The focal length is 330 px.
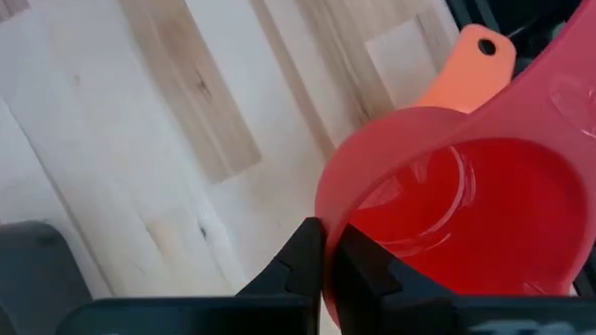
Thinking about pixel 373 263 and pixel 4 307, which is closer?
pixel 373 263

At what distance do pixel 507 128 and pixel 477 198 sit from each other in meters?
0.050

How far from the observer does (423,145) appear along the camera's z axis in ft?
0.266

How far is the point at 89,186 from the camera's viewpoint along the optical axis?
0.660 ft

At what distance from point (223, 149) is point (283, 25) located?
8.4 cm

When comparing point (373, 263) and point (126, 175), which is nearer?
point (373, 263)

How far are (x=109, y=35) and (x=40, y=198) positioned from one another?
4.39 inches

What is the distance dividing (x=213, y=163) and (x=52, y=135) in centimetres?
10.4

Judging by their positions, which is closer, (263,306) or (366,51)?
(263,306)

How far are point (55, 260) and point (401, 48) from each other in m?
0.251

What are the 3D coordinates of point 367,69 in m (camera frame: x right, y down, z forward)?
(0.042, -0.059, 0.199)

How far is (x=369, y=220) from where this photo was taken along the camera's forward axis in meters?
0.129

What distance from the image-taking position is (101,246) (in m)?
0.201

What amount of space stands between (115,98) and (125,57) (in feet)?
0.085

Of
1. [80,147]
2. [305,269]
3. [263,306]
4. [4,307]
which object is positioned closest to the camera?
[263,306]

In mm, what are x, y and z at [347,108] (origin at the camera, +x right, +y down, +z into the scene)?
(30, -36, 199)

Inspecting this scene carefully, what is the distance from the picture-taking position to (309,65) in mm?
199

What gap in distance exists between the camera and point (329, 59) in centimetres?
19.9

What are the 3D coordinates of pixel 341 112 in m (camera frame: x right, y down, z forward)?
(0.026, -0.033, 0.199)

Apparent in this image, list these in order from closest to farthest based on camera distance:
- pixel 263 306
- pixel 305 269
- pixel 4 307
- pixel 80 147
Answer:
pixel 263 306
pixel 305 269
pixel 4 307
pixel 80 147

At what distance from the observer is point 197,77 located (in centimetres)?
20.0

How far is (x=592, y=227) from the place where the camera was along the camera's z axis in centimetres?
9.5

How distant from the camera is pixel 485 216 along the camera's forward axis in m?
0.121
